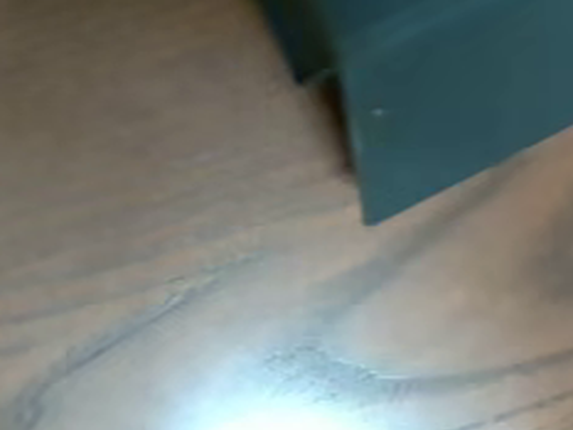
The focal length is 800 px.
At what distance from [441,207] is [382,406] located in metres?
0.073

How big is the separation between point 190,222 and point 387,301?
7.3 cm

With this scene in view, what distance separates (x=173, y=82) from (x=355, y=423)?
131mm

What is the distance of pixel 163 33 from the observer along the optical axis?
258mm

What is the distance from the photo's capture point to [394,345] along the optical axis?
0.277m

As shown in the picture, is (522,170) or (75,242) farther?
(522,170)

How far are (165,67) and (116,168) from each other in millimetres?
36

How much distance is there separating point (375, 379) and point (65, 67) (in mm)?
145

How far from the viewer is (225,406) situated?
269mm

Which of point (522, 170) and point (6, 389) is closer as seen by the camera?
point (6, 389)

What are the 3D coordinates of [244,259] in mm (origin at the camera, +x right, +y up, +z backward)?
(-14, -15, -267)

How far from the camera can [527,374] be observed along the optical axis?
28.5cm

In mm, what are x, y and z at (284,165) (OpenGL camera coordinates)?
(-1, 16, -267)

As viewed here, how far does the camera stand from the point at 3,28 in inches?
9.88

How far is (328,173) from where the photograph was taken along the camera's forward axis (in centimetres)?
26.9

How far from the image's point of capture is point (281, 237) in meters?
0.268

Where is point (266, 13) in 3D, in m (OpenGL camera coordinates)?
(-0.006, 0.064, -0.262)

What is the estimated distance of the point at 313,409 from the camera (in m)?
0.274

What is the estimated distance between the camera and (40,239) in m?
0.257

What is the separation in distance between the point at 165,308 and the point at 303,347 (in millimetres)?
49
